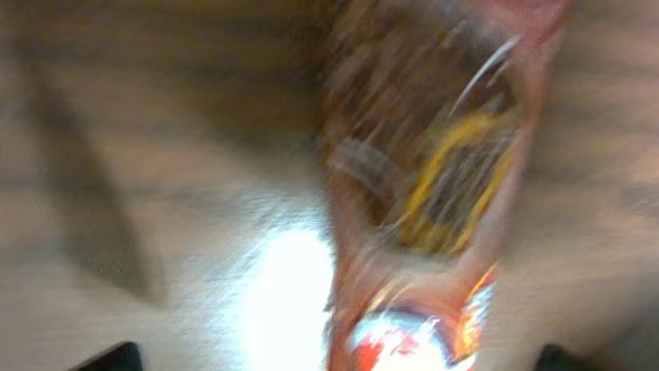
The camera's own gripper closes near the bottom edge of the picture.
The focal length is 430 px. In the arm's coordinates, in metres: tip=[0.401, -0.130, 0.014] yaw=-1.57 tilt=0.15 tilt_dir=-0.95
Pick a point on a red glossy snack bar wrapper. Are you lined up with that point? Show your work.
Red glossy snack bar wrapper: at (439, 45)
Where the gripper would land: (330, 367)
Offset right in the picture ≈ 0.018 m
Offset up in the picture ≈ 0.067 m
Picture right, in the arm's axes = (cos(yaw), sin(yaw)) = (cos(-1.57), sin(-1.57)) = (0.001, -1.000)
Picture up, in the arm's axes = (-sin(yaw), cos(yaw)) = (1.000, 0.001)
Move = offset right × picture right + offset up × picture up = 0.018 × (0.001, -1.000) + 0.067 × (1.000, 0.001) = (0.067, -0.018) m
Target = tip + move = (0.401, -0.130) + (0.067, -0.018) = (0.468, -0.148) m
Distance to move = √(0.067² + (-0.018)²) = 0.069 m
Lined up (within 0.02 m)? 0.069 ≥ 0.02, so no
